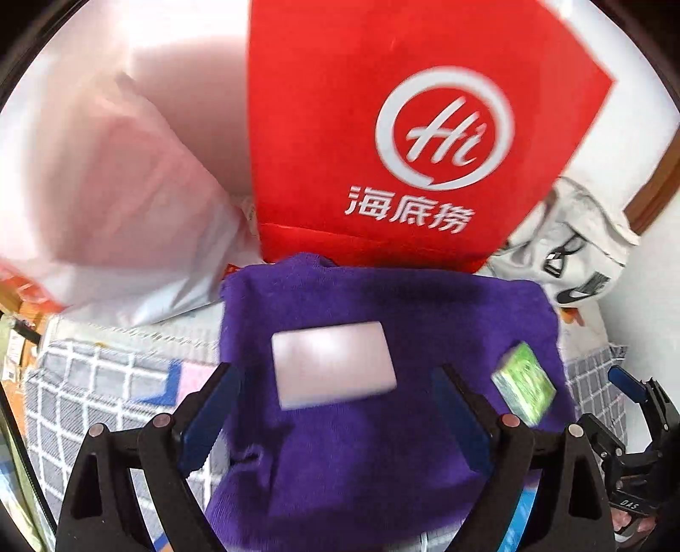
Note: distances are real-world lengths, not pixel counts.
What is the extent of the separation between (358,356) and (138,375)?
18.0cm

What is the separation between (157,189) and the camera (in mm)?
112

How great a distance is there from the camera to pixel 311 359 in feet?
0.55

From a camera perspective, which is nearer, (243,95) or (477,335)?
(243,95)

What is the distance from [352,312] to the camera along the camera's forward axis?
0.22m

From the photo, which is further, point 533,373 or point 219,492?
point 533,373

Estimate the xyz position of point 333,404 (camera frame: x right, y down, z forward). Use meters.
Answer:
(-0.002, 0.082, 0.185)

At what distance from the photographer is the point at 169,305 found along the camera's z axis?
0.17 meters

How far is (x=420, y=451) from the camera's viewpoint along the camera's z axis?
17.6 cm

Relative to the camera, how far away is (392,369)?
6.84 inches

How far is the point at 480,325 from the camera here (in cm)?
24.0

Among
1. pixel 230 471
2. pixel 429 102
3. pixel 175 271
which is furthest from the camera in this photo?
pixel 175 271

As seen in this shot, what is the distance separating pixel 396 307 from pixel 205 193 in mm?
181

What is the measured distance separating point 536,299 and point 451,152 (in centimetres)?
21.7

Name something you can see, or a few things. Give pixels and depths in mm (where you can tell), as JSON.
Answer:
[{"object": "pale lilac block", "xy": [334, 369], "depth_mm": 167}, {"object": "white Nike bag", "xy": [573, 246]}, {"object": "red paper bag", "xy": [404, 127], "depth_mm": 118}, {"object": "pale plastic bag", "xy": [106, 204]}, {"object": "green printed packet", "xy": [525, 384], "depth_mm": 194}, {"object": "purple cloth", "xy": [361, 424], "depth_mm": 181}]

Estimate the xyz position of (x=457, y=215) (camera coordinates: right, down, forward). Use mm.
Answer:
(91, -60, 175)

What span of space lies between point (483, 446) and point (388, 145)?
14.9 centimetres

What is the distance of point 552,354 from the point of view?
0.709ft
